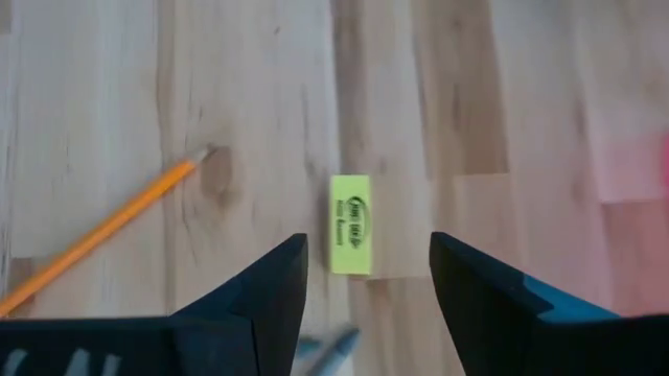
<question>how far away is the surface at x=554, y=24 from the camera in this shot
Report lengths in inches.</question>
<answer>I'd say 7.3 in.</answer>
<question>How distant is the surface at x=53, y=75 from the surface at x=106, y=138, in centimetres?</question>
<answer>It's about 4.8 cm.</answer>
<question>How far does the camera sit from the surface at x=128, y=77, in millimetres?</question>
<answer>I'd estimate 186 mm.</answer>
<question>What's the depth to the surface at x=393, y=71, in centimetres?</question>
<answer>Somewhere near 18.5 cm.</answer>
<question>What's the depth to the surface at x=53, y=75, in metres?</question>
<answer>0.187 m.</answer>
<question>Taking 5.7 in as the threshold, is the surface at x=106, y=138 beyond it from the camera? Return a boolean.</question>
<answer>true</answer>
